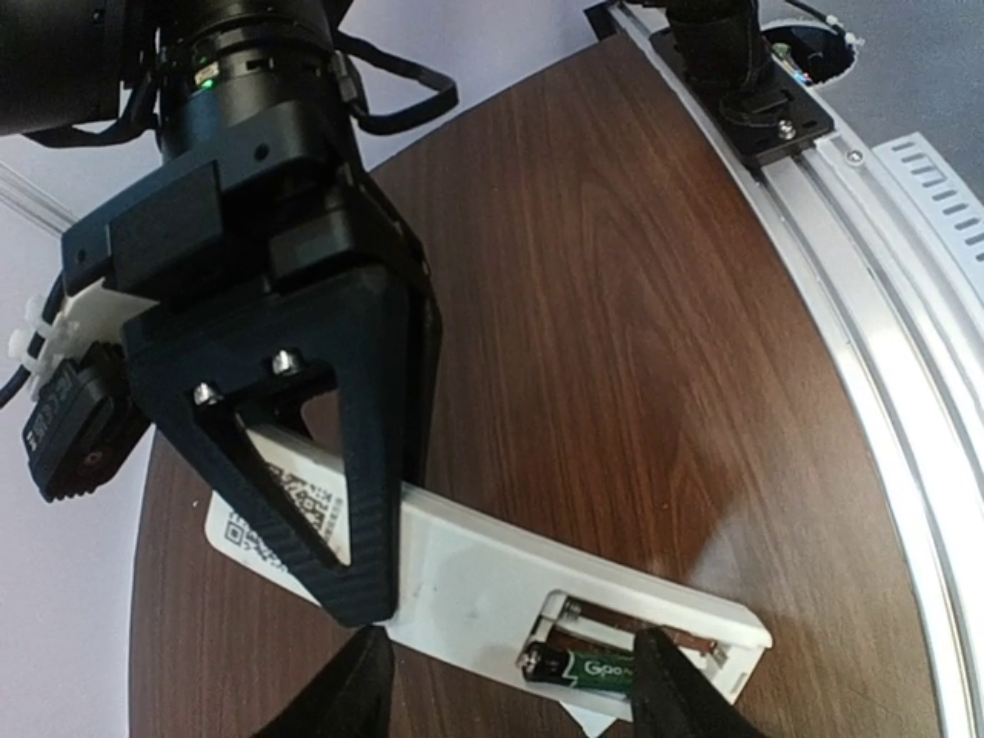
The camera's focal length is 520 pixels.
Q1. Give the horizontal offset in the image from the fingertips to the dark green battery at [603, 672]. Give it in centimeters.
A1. Right: 2.2 cm.

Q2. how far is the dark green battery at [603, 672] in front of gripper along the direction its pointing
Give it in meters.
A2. 0.009 m.

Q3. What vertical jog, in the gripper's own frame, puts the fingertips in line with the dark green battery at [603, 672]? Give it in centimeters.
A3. Down: 2.2 cm.

